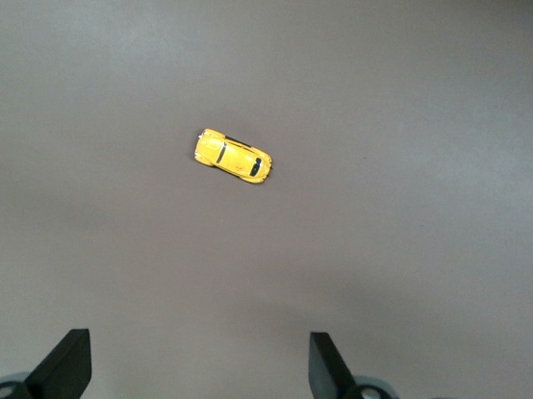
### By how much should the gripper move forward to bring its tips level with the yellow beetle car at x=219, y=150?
347 millimetres ahead.

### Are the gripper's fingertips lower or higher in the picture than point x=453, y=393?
In the picture, the gripper's fingertips appear higher than point x=453, y=393.

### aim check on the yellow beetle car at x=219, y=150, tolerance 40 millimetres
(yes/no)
no

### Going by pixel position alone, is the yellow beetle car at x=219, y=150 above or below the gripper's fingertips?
In the image, the yellow beetle car at x=219, y=150 is above the gripper's fingertips.

